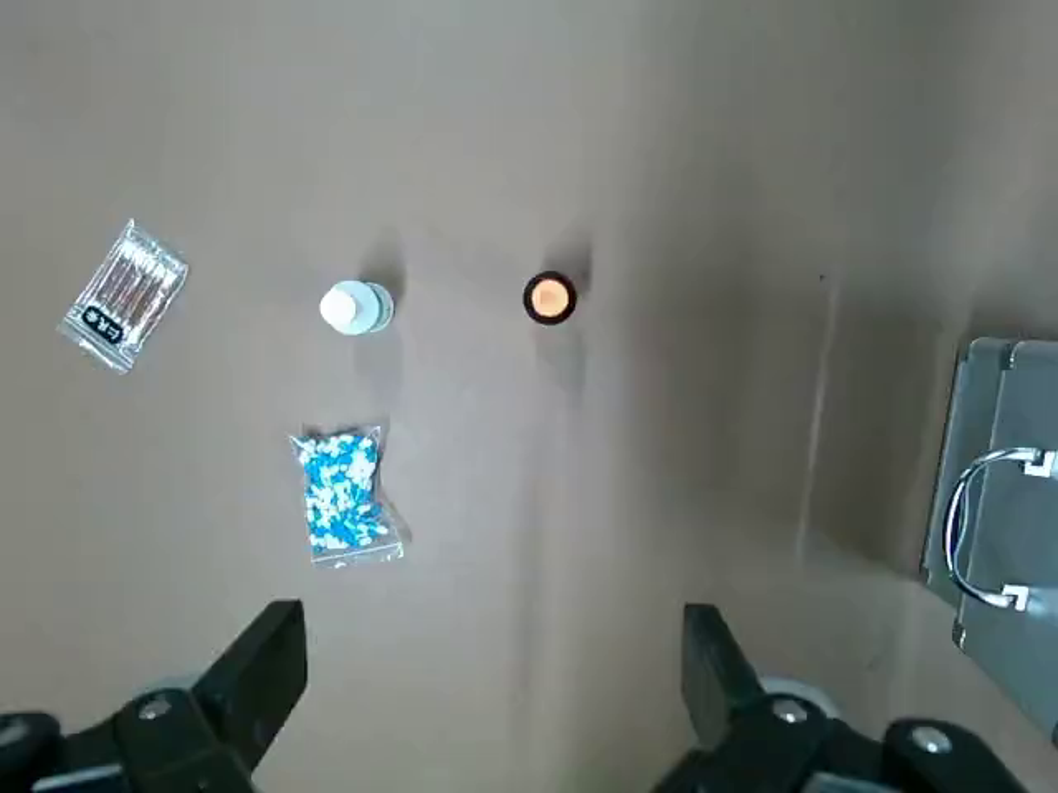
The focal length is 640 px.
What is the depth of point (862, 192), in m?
0.581
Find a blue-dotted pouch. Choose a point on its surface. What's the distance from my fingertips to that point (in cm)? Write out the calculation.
Where the fingertips would meet: at (497, 613), depth ≈ 15.6 cm
Blue-dotted pouch: at (354, 527), depth ≈ 63.0 cm
Ahead = object depth − fingertip depth = 63.0 − 15.6 = 47.4 cm
Right of the fingertips ≈ -16.6 cm
Down from the fingertips ≈ 7.0 cm
Distance = √(ahead² + right² + down²) = √(47.4² + (-16.6)² + 7.0²) = 50.7 cm
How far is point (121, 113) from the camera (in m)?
0.581
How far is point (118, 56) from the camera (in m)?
0.574
